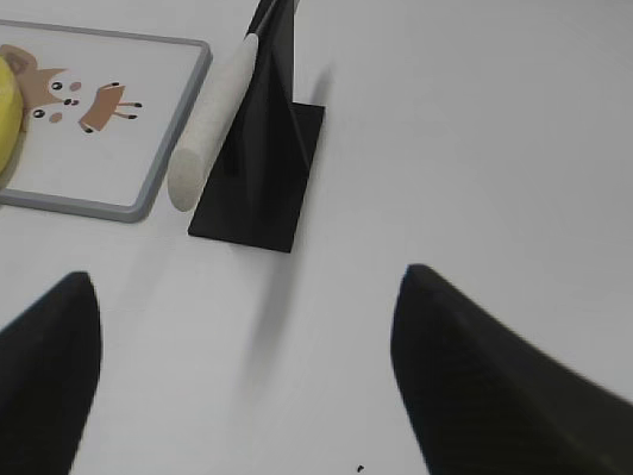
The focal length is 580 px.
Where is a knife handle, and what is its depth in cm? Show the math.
Position in the image: (211, 122)
Endpoints: (191, 110), (229, 127)
Span in pixels = sqrt((229 - 191)**2 + (127 - 110)**2) = 42 px
True span ~ 2.2 cm
Depth = focal length * true span / span in pixels = 580 * 2.2 / 42 = 30.4 cm
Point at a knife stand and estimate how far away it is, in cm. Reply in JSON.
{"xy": [270, 157], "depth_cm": 43.3}
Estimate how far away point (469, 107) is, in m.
0.504
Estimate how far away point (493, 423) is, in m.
0.078
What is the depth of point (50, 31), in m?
0.588
